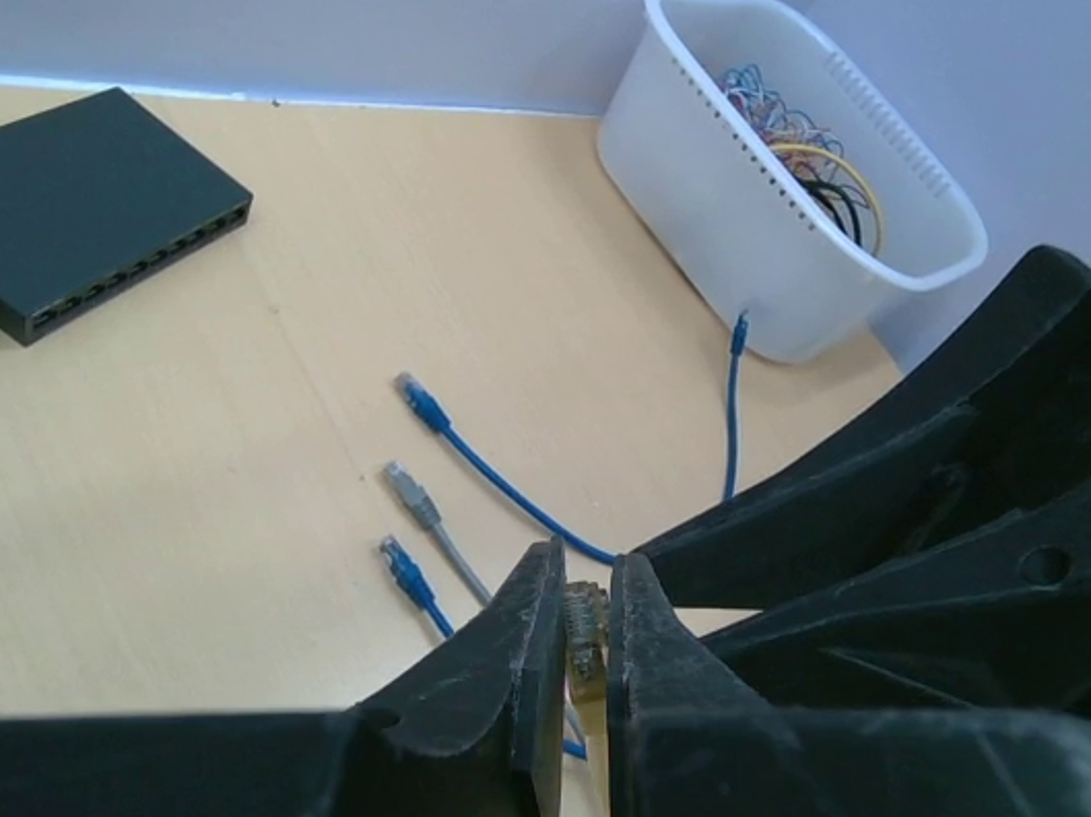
Please work out how wide the white basket is. Report lengths in cm. From the image, the width of the white basket is estimated at 28.9 cm.
What's the camera's distance to the white basket (cm)? The range from the camera to the white basket is 64.6 cm.
